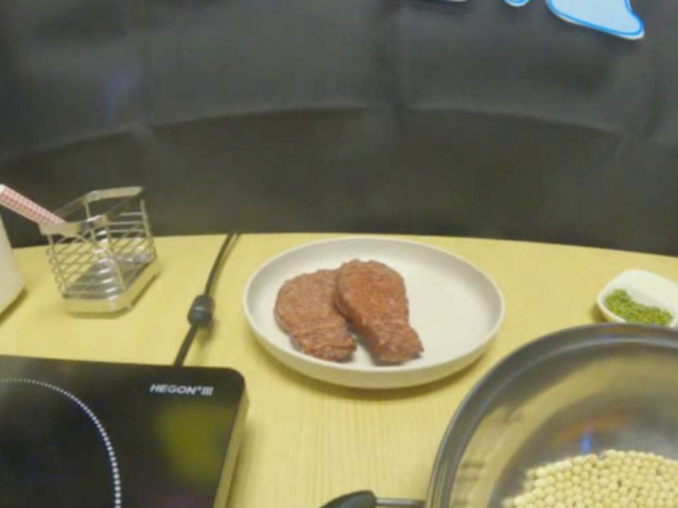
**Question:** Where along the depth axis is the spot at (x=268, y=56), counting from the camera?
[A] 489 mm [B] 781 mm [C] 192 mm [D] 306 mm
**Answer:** A

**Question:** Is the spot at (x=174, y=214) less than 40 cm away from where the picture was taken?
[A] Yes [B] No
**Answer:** B

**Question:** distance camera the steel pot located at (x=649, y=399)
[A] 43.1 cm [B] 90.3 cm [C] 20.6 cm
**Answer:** C

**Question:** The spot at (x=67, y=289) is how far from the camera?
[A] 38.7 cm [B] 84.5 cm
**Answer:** A

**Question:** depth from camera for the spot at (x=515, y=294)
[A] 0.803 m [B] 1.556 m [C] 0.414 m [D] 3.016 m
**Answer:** C

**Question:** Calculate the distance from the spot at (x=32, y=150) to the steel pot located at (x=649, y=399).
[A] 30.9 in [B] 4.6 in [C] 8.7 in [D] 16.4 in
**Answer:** A

